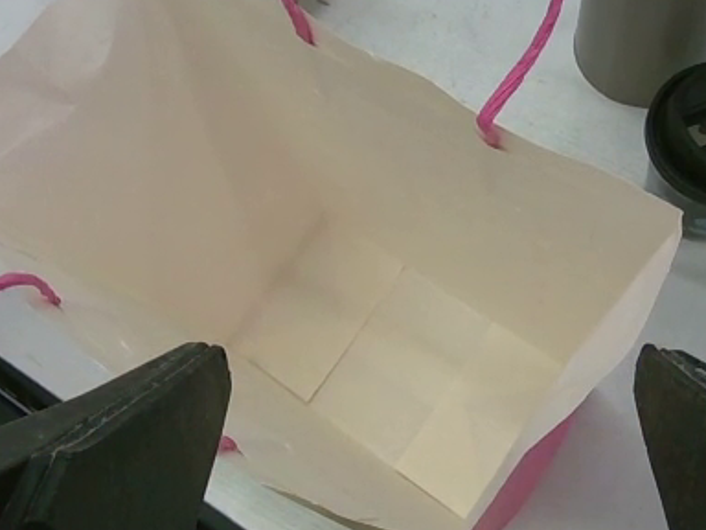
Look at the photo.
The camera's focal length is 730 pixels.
the camera and pixel 705,411 less than 20 cm apart? Answer yes or no.
Answer: Yes
Please report the distance between the lens and pixel 455,501. Answer in cm. Roughly is fine. Answer in a sentence.
Answer: From where the picture was taken, pixel 455,501 is about 43 cm away.
Pixel 455,501 is how far from pixel 11,103? Answer in cm. Roughly is fine. Answer in a sentence.
Answer: The real-world distance between pixel 11,103 and pixel 455,501 is approximately 31 cm.
Looking at this photo, what's the depth of pixel 315,304? Answer in cm. Roughly is fine. Answer in a sentence.
Answer: The camera is separated from pixel 315,304 by 49 cm.
For this image, determine the depth of pixel 166,221. Answer in cm. Roughly is fine. Answer in a sentence.
Answer: The distance between the lens and pixel 166,221 is 36 cm.
Check whether the distance from the camera to pixel 330,267 exceeds 90 cm. Answer yes or no.
Answer: No
